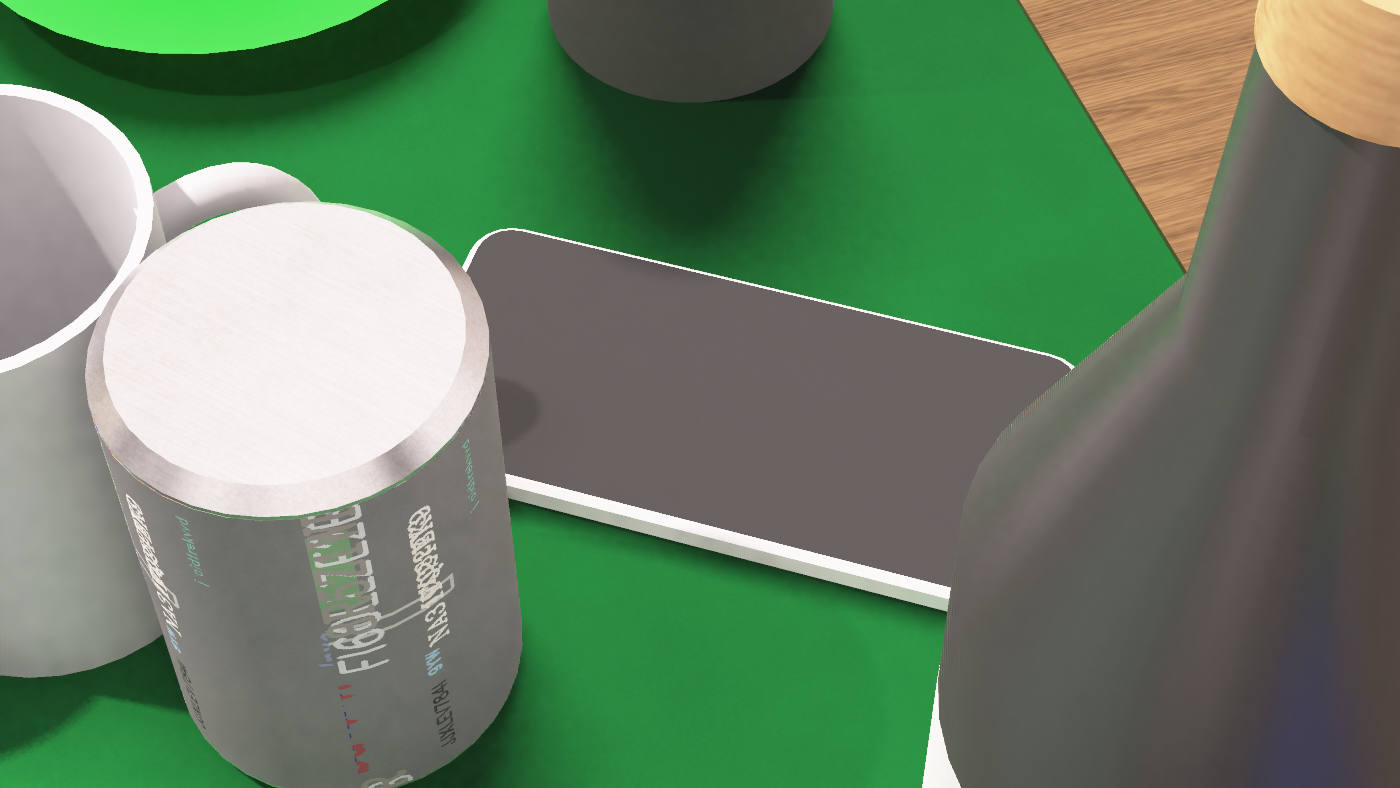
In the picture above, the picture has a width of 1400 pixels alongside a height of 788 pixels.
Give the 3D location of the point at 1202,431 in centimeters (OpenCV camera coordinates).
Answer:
(5.9, 0.4, 29.2)

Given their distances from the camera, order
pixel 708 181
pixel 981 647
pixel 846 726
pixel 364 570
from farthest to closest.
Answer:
pixel 708 181 → pixel 846 726 → pixel 364 570 → pixel 981 647

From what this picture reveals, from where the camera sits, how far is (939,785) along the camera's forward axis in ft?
1.210

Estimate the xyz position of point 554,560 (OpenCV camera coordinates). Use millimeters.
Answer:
(-33, 37, 560)

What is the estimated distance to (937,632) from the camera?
1.798ft

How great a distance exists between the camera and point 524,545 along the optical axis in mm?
562

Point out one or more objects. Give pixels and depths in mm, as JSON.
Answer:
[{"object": "can", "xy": [315, 489], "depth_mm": 439}]

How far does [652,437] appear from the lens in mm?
570

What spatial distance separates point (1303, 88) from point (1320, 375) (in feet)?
0.132

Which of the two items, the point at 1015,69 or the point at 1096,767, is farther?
the point at 1015,69

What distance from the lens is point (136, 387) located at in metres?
0.451

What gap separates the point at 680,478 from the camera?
0.563m

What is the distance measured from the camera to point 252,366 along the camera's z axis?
1.488 feet

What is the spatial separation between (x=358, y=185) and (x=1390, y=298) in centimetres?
39.7

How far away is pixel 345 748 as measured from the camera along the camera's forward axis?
504 mm

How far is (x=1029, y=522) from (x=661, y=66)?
0.336 metres

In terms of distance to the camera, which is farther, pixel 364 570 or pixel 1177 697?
pixel 364 570

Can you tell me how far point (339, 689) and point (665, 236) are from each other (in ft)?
0.573
